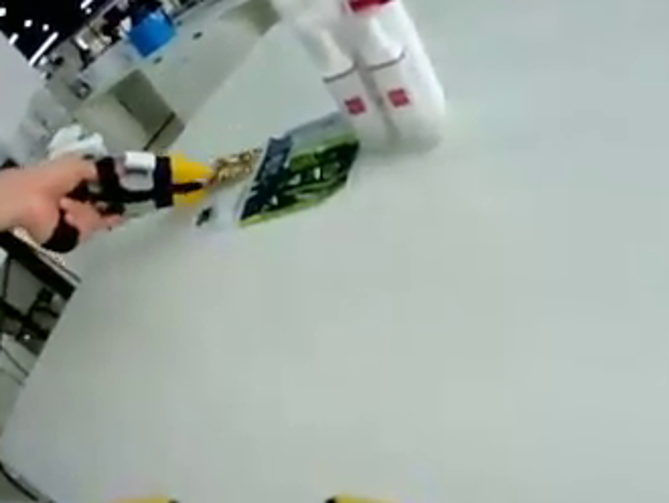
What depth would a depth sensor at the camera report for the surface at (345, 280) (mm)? 279
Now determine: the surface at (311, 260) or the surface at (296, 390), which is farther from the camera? surface at (311, 260)
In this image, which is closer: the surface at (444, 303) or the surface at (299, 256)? surface at (444, 303)
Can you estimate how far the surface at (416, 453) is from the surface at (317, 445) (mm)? 54
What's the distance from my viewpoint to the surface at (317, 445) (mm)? 205
